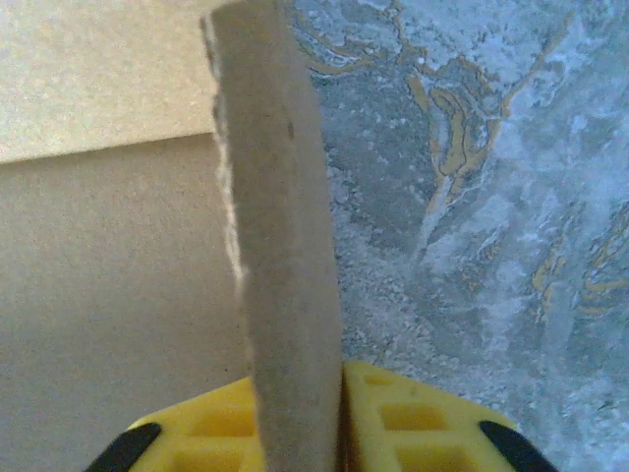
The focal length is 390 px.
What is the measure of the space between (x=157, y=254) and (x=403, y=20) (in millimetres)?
86

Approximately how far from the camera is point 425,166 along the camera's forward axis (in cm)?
9.7

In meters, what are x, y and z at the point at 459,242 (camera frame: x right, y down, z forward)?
(0.036, 0.002, 0.097)

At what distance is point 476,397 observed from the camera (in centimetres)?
9.9

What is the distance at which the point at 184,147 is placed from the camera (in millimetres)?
97

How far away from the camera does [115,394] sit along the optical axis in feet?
0.33

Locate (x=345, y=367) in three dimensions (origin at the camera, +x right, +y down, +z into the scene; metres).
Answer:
(0.007, 0.029, 0.086)

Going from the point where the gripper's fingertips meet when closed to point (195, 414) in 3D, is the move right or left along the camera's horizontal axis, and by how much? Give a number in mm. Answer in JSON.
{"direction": "left", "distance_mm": 22}

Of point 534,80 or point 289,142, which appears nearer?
point 289,142

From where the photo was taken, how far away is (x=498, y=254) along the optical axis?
0.10m

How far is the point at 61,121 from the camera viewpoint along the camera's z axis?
0.10 metres

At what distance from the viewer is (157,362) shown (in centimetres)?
10.0

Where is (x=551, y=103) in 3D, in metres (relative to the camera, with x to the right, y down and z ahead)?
(0.058, -0.033, 0.094)

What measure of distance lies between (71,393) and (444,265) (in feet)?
0.34

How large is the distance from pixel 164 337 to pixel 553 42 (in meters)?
0.12

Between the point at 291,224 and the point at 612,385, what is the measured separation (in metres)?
0.10

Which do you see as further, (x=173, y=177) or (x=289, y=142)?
(x=173, y=177)

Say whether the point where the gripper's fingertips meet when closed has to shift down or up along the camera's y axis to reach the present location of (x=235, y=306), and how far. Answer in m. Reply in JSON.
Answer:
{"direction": "up", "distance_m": 0.018}

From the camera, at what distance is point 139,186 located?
98mm

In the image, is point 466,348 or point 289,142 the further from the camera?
point 466,348

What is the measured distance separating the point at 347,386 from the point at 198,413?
0.03 metres

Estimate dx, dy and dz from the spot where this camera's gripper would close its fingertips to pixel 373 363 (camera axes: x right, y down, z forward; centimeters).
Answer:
(1.4, -0.2, 0.7)

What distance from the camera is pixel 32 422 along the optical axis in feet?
0.34

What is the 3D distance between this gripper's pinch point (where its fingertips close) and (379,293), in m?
0.03

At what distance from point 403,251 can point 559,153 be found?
4.5 centimetres
